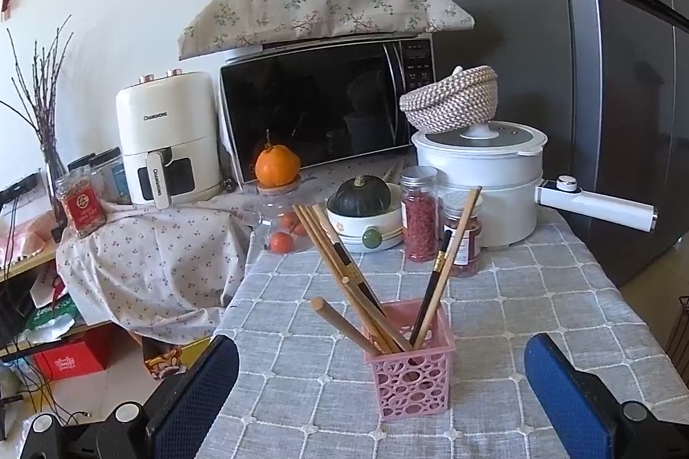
estimated width of the squash near (x=362, y=196) (cm):
10.5
the squash near (x=362, y=196) distance from lens (cm):
60.6
